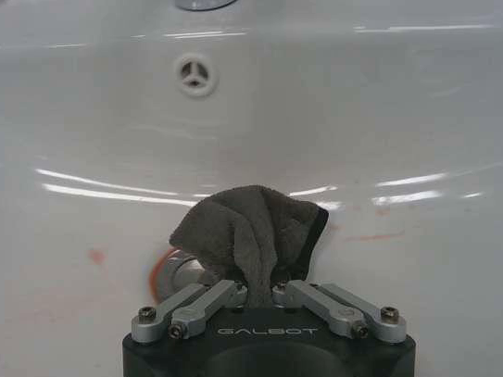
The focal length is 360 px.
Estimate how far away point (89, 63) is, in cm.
23.4
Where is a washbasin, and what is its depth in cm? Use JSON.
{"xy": [368, 93], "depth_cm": 21.1}
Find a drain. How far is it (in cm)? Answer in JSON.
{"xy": [193, 68], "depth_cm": 22.3}
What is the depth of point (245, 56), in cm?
21.4
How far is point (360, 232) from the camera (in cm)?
23.9
